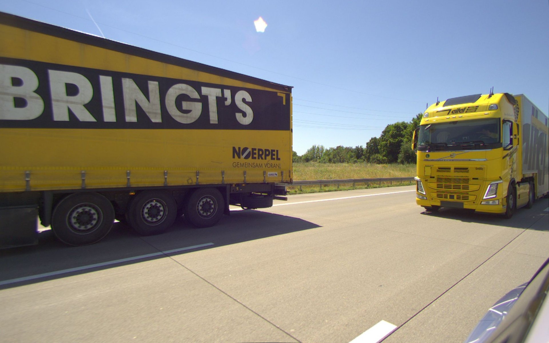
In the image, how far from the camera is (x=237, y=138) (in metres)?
7.75

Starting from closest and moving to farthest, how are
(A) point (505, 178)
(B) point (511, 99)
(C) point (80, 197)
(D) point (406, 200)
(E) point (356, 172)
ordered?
1. (C) point (80, 197)
2. (A) point (505, 178)
3. (B) point (511, 99)
4. (D) point (406, 200)
5. (E) point (356, 172)

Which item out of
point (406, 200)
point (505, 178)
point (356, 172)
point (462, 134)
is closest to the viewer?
point (505, 178)

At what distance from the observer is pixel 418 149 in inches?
402

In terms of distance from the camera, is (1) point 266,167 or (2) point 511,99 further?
(2) point 511,99

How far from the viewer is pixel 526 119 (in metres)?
9.88

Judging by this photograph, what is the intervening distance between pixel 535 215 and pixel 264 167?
8731 millimetres

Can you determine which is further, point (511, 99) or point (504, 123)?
point (511, 99)

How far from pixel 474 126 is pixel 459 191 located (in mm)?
2960

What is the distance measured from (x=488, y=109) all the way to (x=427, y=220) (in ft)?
12.0

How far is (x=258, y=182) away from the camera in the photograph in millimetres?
8872

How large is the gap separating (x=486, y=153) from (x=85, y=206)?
34.5ft

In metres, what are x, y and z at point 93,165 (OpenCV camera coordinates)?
(-3.43, -0.05, 5.49)

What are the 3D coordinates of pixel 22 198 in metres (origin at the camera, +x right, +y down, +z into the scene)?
(-4.57, 0.53, 5.22)

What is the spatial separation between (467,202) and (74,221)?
10455 mm

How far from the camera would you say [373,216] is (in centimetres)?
878

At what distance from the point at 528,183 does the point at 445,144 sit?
3.87m

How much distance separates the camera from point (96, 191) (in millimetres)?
6006

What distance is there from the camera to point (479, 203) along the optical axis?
849 centimetres

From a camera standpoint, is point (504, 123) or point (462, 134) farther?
point (462, 134)

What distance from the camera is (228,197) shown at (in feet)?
25.1

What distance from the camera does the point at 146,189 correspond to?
6.66 meters

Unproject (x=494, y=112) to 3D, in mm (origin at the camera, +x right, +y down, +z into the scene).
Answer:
(6511, -1559, 8265)
